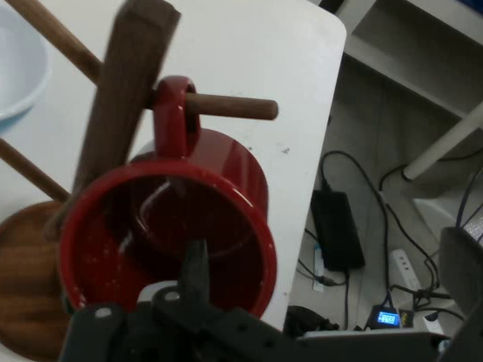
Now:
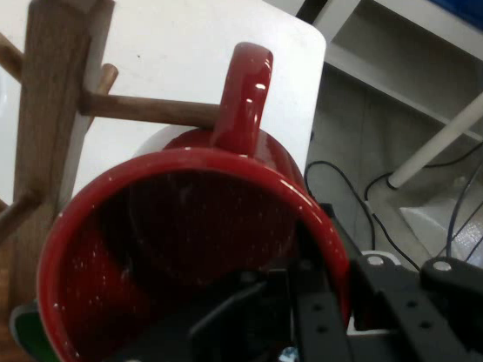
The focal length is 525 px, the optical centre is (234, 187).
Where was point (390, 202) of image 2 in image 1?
[404, 193]
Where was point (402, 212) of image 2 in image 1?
[415, 203]
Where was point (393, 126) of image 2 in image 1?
[410, 119]
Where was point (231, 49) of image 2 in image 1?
[256, 35]
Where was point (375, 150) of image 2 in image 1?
[391, 143]
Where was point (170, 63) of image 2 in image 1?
[198, 47]
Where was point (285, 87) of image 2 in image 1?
[306, 72]
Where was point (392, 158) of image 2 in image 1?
[407, 151]
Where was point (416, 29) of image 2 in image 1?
[436, 23]
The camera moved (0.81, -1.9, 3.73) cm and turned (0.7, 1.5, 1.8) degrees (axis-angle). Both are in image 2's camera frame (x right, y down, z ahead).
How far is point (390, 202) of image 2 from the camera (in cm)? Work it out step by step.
Match in image 1: (404, 193)
Lens distortion: small
With the camera's turn undone = (404, 193) rotated by (-0.7, -1.5, -1.8) degrees = (389, 194)
Parallax in y = 194 − 202 = -8 px, too small to triangulate
Depth by eye ≈ 147.3 cm
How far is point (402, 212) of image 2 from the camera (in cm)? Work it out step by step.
Match in image 1: (415, 203)
Lens distortion: small
With the camera's turn undone = (415, 203) rotated by (-0.7, -1.5, -1.8) degrees = (400, 204)
Parallax in y = 204 − 212 = -8 px, too small to triangulate
Depth by eye ≈ 143.1 cm
